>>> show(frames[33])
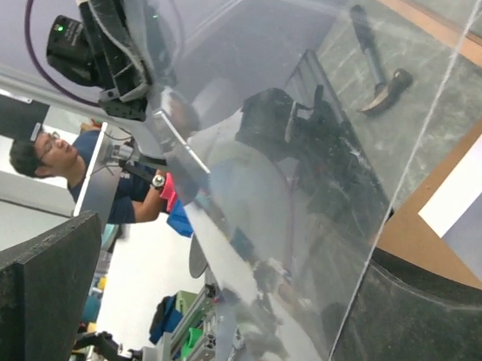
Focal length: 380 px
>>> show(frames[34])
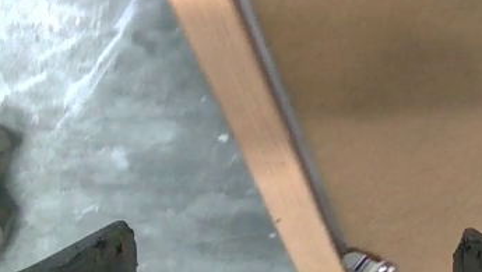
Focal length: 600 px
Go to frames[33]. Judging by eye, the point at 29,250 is 9.6 cm from the camera.
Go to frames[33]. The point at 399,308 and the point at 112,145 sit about 107.5 cm from each other.
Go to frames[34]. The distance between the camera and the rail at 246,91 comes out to 17.3 cm.
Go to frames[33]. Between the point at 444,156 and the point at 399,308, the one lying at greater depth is the point at 444,156.
